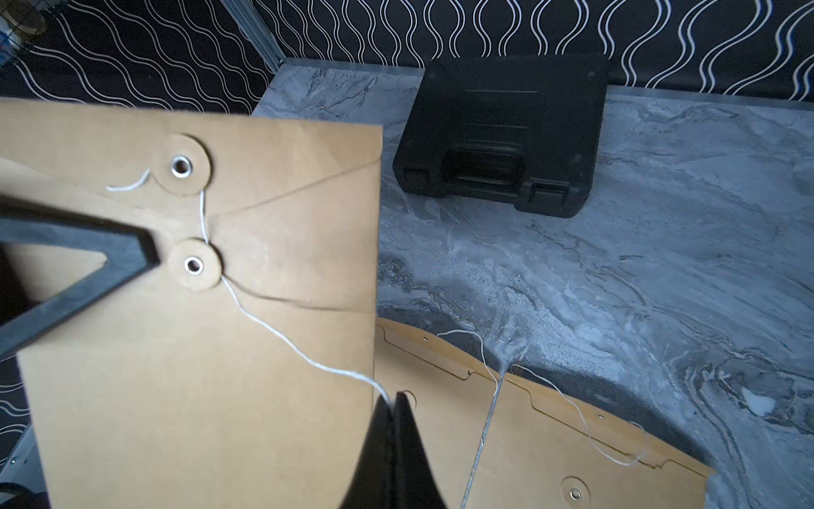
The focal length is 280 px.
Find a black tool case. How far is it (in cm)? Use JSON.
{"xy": [501, 135], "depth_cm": 34.8}
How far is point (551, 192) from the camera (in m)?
0.314
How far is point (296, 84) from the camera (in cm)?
61.4
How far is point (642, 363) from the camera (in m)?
0.286
